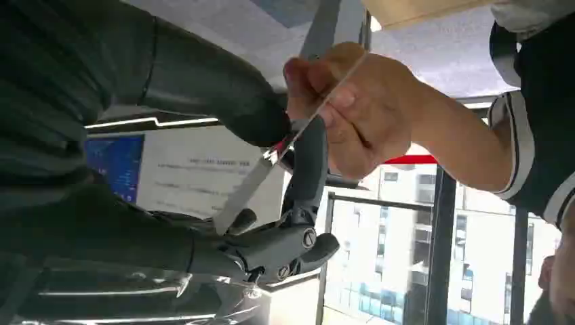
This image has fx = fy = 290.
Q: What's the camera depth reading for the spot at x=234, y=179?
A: 12.4 ft
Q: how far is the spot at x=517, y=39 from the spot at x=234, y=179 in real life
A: 11.1 ft
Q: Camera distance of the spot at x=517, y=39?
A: 2.2 ft
